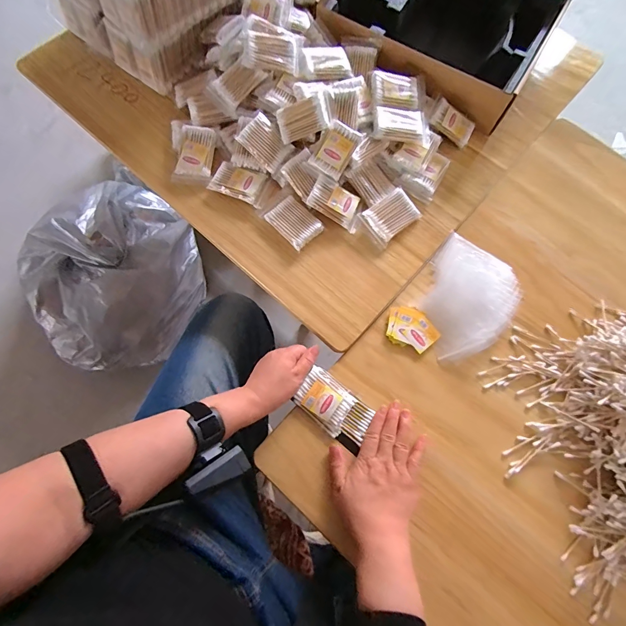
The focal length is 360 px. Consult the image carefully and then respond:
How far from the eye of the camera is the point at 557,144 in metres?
0.628

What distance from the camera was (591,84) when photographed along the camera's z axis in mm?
1368

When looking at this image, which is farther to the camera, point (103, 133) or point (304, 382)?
point (103, 133)

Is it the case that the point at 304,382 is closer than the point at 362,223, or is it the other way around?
the point at 304,382

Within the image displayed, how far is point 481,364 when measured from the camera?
20.64 inches

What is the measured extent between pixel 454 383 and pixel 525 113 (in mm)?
509

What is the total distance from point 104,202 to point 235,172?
470mm

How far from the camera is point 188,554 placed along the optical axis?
14.42 inches

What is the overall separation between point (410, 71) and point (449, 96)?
0.077m

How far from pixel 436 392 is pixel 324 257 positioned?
0.835ft

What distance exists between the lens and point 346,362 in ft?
1.695

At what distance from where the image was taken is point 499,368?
51.8 centimetres

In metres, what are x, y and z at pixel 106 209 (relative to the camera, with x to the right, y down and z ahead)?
(-0.485, -0.244, 0.854)

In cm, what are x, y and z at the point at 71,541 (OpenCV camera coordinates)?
(-19.6, 18.6, 29.5)

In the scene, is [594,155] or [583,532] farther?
[594,155]

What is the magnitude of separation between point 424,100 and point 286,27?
0.261 metres

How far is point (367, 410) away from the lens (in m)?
0.495

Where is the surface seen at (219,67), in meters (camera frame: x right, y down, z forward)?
(-0.159, -0.416, 0.616)

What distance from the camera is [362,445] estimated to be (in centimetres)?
47.5

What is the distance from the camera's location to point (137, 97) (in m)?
0.659

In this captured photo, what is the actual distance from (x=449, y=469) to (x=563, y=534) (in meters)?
0.158
